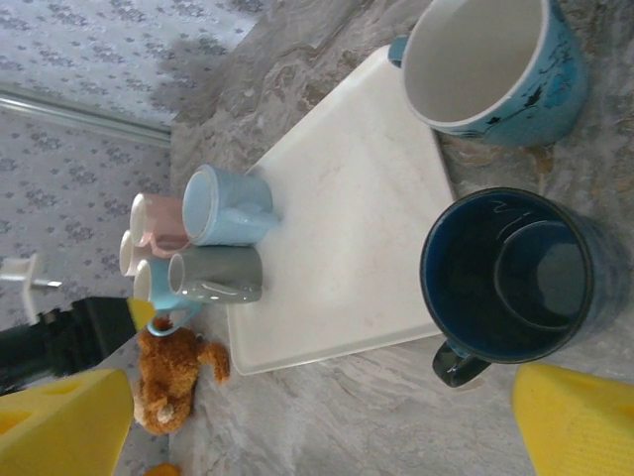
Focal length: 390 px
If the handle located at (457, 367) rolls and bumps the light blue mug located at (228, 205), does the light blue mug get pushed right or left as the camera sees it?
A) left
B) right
A) left

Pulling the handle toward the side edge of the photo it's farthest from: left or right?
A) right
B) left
B) left

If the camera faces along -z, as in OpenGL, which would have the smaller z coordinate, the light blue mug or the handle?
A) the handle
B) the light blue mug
B) the light blue mug

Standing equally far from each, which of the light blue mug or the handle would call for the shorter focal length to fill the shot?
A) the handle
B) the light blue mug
B) the light blue mug

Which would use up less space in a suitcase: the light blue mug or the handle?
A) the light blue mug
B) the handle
B) the handle

